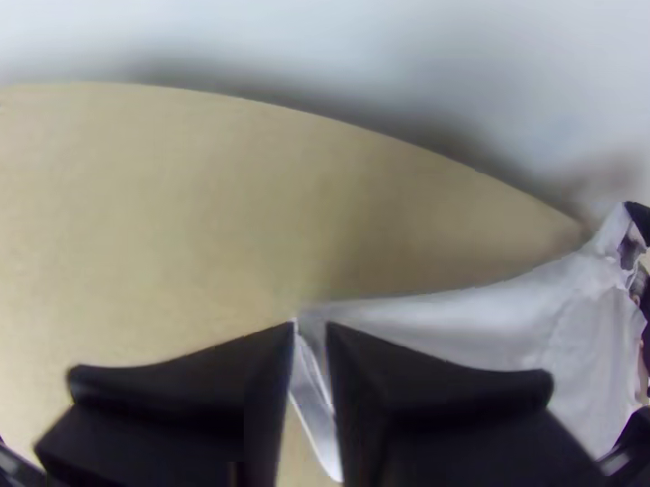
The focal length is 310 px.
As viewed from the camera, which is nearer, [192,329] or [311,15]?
[192,329]

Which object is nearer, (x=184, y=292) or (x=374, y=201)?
(x=184, y=292)

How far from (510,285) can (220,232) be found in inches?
8.65

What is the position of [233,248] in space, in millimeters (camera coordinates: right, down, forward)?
(-48, 3, 158)

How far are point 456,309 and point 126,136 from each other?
24.3 centimetres

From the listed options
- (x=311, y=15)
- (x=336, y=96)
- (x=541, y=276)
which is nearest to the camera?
(x=541, y=276)

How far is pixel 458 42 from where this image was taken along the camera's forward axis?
320 millimetres

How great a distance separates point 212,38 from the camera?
32.3 cm

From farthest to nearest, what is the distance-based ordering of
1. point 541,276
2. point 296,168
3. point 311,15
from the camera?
point 311,15
point 541,276
point 296,168

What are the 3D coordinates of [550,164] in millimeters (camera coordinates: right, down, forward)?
(471, -165, 510)

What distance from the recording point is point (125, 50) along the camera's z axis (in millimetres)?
310

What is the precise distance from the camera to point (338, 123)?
0.229 m

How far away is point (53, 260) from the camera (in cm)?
11.7

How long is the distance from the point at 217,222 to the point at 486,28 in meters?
0.401

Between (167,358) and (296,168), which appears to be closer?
(167,358)

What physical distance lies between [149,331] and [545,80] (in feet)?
1.833

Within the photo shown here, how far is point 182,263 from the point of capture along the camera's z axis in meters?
0.145

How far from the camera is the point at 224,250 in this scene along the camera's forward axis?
156 millimetres

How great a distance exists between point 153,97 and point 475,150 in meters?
0.511

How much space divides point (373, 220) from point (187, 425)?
0.176 meters

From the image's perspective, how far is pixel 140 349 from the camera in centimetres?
12.0

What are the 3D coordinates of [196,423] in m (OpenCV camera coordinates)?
(-0.018, 0.026, 0.036)

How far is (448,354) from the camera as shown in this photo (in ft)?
0.605
